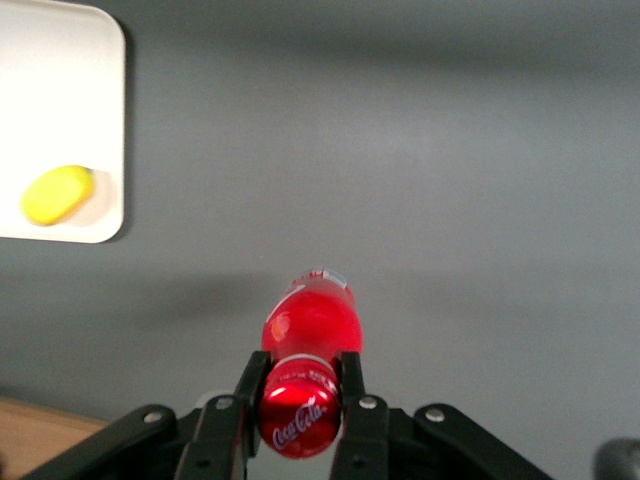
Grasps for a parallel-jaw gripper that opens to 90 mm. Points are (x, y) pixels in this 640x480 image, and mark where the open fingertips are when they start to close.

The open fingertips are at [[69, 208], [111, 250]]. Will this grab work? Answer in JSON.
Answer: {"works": false, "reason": "finger_hits_object"}

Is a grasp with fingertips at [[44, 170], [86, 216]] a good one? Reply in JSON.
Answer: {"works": true}

